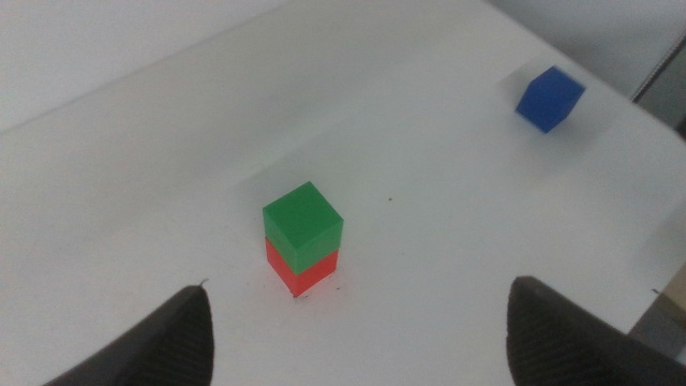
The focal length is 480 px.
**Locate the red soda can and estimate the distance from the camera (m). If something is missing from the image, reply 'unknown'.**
unknown

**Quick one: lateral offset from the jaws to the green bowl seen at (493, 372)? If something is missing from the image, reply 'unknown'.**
unknown

